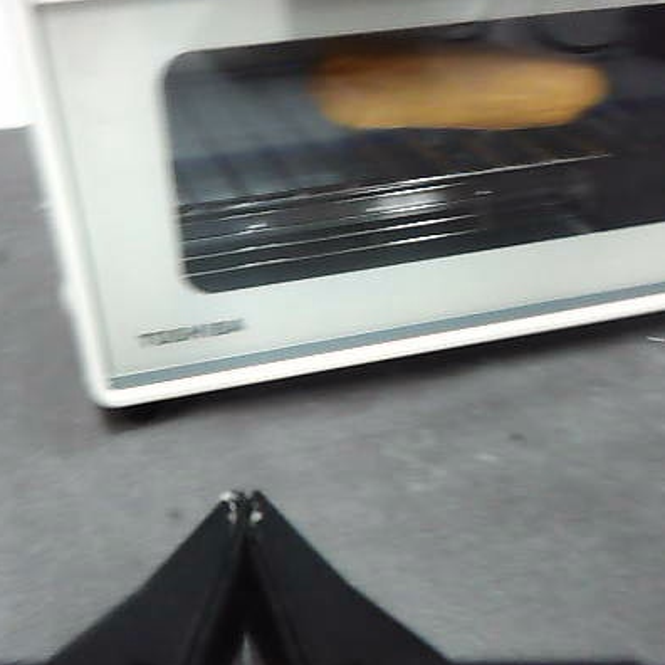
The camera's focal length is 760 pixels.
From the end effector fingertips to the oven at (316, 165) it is 17.8 centimeters.
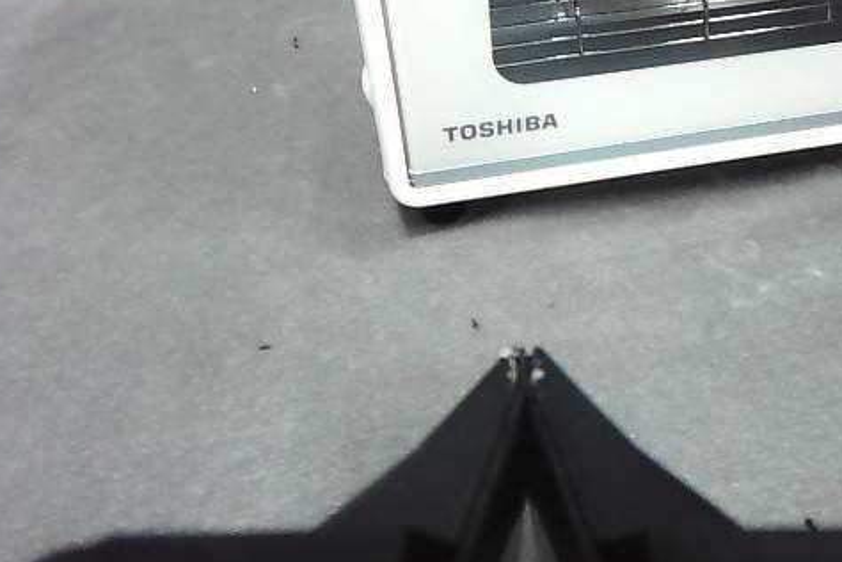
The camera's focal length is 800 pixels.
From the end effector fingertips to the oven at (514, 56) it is 16.7 centimeters.
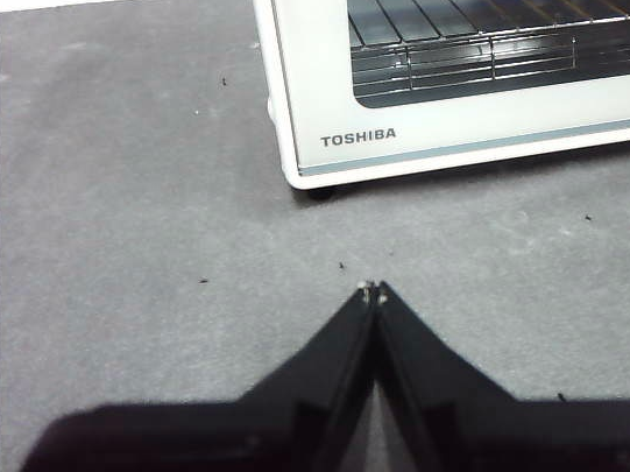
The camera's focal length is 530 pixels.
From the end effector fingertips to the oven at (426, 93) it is 17.7 centimeters.
